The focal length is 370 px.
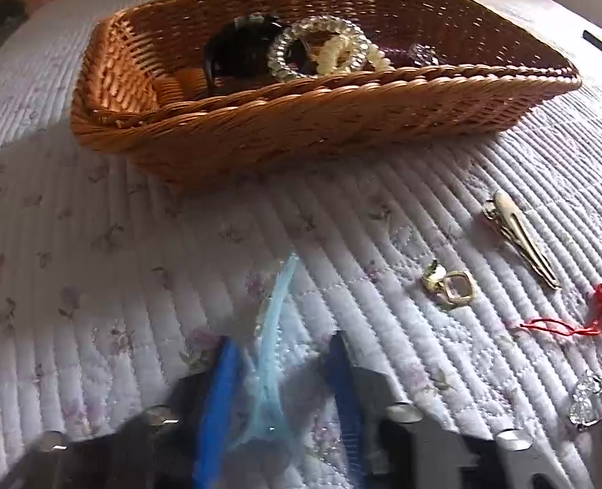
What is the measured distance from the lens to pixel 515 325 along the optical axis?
134 millimetres

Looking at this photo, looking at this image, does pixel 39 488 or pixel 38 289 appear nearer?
pixel 39 488

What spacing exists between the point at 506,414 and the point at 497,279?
6.1 cm

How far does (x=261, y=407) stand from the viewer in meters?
0.113

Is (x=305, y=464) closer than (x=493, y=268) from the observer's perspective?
Yes

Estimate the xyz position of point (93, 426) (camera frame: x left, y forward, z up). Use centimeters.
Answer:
(7.2, 10.4, -6.4)

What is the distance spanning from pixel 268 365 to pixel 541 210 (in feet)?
0.550

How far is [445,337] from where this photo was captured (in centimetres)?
13.1

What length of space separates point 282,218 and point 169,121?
7.2 centimetres

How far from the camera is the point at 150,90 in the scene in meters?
0.213

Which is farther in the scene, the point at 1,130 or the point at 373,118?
the point at 1,130

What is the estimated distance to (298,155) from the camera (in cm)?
17.1

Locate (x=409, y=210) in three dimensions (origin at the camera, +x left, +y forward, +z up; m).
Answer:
(-0.051, 0.170, 0.016)

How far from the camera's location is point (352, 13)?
0.259 metres

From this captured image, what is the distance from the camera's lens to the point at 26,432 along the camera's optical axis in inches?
3.81

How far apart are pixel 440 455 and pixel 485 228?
0.425 feet

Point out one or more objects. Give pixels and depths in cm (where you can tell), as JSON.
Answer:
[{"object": "metal clip", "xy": [521, 239], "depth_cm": 15.4}, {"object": "wicker basket", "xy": [332, 122]}, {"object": "gold earring", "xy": [450, 283], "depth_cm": 14.6}, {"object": "pale blue hair clip", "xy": [272, 367], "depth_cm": 12.2}]

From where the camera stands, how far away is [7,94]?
27.5 centimetres
